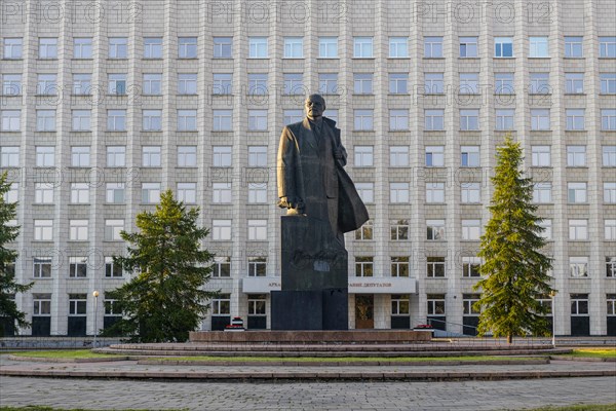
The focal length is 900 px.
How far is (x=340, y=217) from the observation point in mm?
23875

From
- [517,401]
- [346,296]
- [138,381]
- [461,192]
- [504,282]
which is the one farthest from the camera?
[461,192]

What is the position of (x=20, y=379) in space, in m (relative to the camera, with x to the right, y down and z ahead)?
(-6.10, 3.69, 19.12)

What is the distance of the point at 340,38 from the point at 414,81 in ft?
17.8

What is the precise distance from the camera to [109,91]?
5744 cm

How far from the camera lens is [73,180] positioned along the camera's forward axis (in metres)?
56.7

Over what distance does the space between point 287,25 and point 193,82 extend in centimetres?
706

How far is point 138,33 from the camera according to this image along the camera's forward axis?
57500 millimetres

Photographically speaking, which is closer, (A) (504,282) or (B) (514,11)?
(A) (504,282)

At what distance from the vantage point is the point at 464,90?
2251 inches

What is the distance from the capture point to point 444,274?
55.8 metres

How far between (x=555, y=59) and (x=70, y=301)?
3381cm

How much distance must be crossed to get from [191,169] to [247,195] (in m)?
3.95

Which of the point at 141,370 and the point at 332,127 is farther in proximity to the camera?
the point at 332,127

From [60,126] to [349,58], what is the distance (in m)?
18.8

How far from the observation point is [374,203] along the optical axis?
5634 cm

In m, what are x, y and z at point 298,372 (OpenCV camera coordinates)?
(-0.19, 3.29, 17.80)

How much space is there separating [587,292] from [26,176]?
35572 mm

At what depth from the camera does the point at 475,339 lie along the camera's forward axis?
3225 centimetres

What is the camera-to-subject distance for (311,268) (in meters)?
22.7

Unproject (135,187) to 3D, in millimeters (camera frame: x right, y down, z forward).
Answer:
(-10813, -1123, 56438)

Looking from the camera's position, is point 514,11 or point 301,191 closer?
point 301,191

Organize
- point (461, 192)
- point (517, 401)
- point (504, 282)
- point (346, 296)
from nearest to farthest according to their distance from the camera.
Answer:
point (517, 401) < point (346, 296) < point (504, 282) < point (461, 192)
